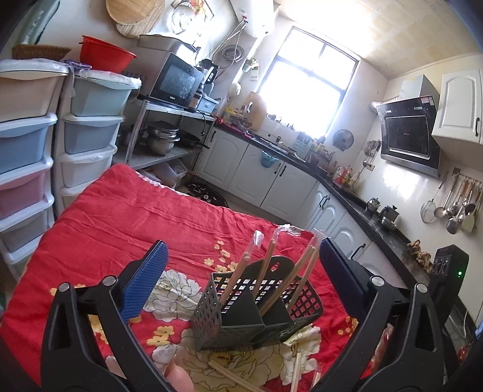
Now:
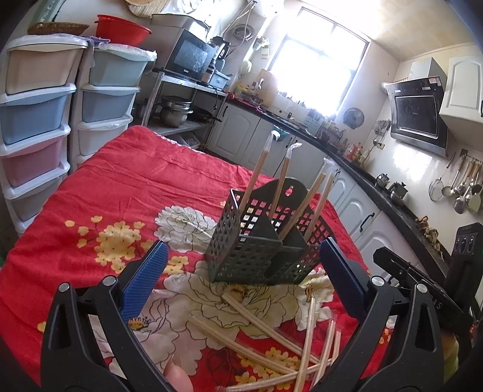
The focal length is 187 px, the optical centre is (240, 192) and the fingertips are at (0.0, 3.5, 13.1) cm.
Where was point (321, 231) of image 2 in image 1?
[308, 296]
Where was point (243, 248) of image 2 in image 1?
[226, 332]
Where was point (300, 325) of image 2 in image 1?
[285, 380]
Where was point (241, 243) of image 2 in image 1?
[224, 329]
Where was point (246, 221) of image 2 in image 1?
[229, 295]
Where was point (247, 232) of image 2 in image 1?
[228, 306]
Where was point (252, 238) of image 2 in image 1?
[234, 326]
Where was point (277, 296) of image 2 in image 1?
[262, 358]
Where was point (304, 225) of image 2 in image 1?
[290, 289]
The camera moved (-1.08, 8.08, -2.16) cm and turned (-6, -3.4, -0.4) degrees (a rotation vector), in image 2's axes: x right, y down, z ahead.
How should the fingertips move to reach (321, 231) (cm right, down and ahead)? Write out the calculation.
Match in image 1: (308, 296)
Lens distortion: too large to triangulate
Depth by eye ≈ 29.2 cm
Right of the camera ≈ 13.7 cm
Down from the camera ≈ 6.6 cm
Offset = (right, down, depth) - fingertips = (13.7, 6.6, 29.2) - (0.0, 3.5, 13.1) = (13.7, 3.1, 16.1) cm
Between the fingers? no
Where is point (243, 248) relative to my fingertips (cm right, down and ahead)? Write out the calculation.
Match in image 1: (226, 332)
Lens distortion: too large to triangulate
Depth by eye ≈ 20.9 cm
Right of the camera ≈ 0.3 cm
Down from the camera ≈ 6.5 cm
Offset = (right, down, depth) - fingertips = (0.3, 6.5, 20.9) - (0.0, 3.5, 13.1) = (0.3, 3.0, 7.8) cm
Between the fingers? no
